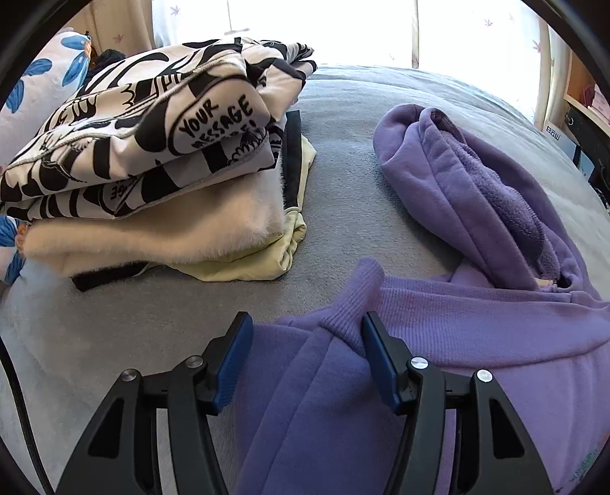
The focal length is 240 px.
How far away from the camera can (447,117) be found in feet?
0.612

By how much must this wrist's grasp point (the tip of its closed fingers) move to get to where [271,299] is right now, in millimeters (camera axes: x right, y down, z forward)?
(-22, -7, 27)

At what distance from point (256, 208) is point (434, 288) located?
12.0cm

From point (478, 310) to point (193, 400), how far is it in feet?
0.515

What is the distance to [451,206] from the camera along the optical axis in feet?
0.463

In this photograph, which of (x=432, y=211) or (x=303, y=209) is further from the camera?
(x=303, y=209)

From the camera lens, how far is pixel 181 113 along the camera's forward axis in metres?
0.076

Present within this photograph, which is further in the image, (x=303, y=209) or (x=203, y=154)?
(x=303, y=209)

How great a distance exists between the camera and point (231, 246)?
0.447ft

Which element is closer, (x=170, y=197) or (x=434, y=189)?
(x=170, y=197)

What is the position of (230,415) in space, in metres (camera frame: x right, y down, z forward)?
(-0.043, 0.094, 0.112)

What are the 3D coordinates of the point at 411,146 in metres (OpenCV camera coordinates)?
(0.095, -0.099, 0.175)

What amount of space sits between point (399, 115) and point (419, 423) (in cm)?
27.8

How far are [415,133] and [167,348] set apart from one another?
27.4 cm

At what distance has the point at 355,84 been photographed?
1.333 feet

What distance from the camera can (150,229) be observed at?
132mm

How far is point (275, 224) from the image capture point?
5.69 inches

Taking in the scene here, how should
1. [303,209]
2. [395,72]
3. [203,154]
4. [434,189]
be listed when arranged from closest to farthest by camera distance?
1. [203,154]
2. [434,189]
3. [303,209]
4. [395,72]

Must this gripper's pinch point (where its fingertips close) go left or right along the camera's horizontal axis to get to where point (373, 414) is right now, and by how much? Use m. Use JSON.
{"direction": "right", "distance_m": 0.032}

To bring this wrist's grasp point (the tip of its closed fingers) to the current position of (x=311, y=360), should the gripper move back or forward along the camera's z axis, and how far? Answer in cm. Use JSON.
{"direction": "back", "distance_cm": 2.9}

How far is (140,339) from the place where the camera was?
141 millimetres

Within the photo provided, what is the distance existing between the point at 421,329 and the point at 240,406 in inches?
4.17

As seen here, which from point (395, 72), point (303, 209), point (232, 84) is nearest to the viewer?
point (232, 84)

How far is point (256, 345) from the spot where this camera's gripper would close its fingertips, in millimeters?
31

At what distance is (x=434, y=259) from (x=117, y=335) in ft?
0.862

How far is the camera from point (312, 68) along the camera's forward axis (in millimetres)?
188

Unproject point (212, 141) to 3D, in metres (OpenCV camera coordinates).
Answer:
(-0.042, -0.055, 0.094)
